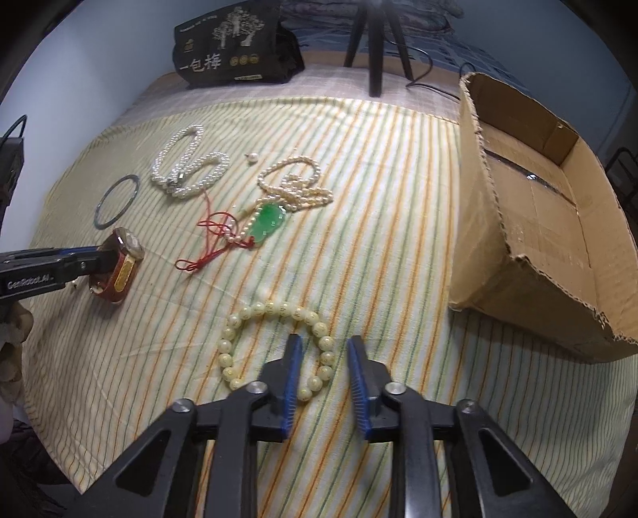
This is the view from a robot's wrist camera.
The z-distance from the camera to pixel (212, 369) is 0.119 m.
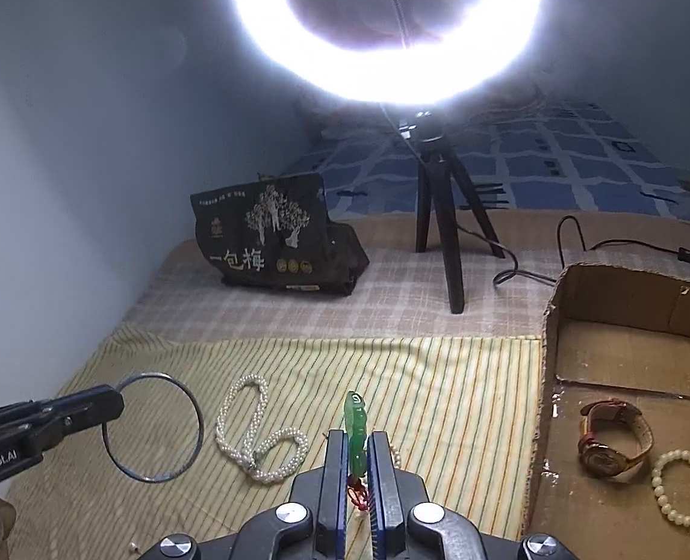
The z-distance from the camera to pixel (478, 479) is 0.222 m.
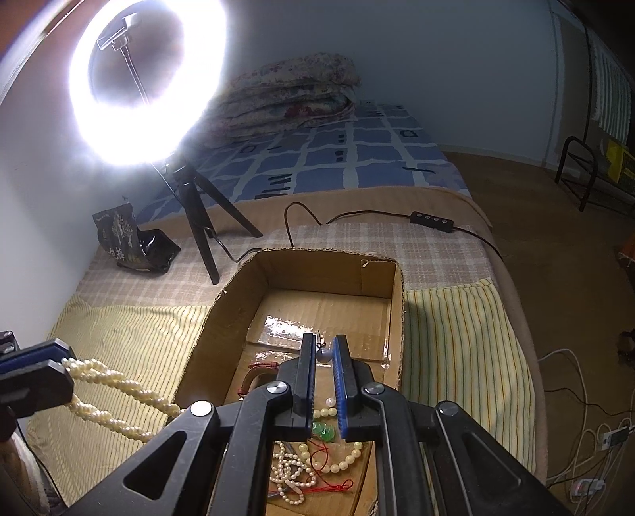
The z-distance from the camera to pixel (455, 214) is 0.358 m.
